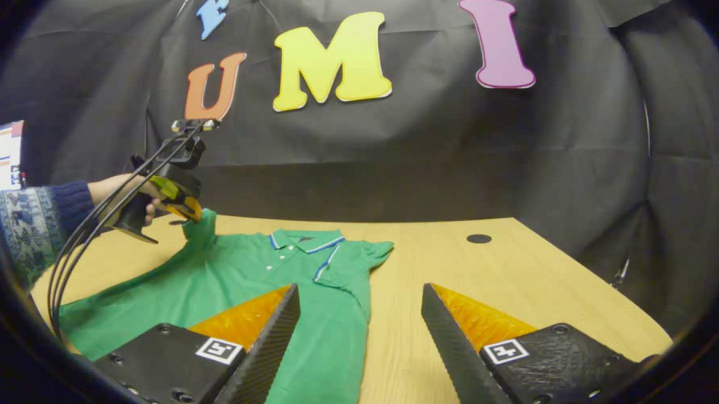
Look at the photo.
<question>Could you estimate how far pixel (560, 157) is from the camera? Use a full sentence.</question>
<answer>From the viewpoint of this photo, pixel (560, 157) is 0.487 metres away.</answer>
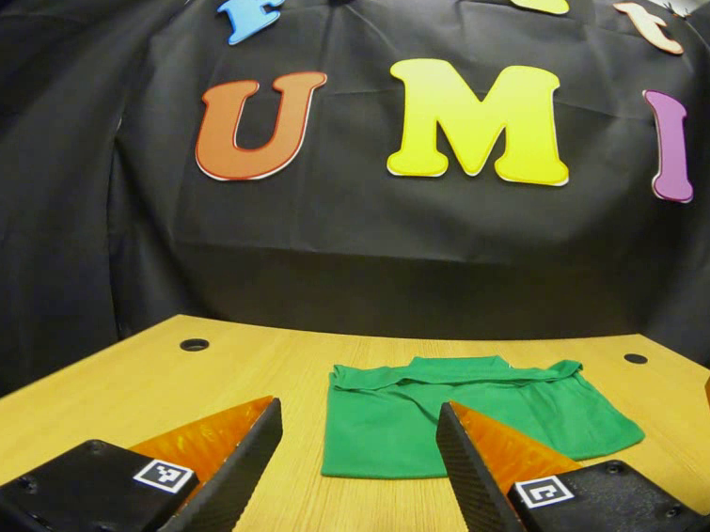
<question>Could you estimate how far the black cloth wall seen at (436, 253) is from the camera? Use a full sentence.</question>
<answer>From the viewpoint of this photo, the black cloth wall seen at (436, 253) is 0.470 metres away.</answer>
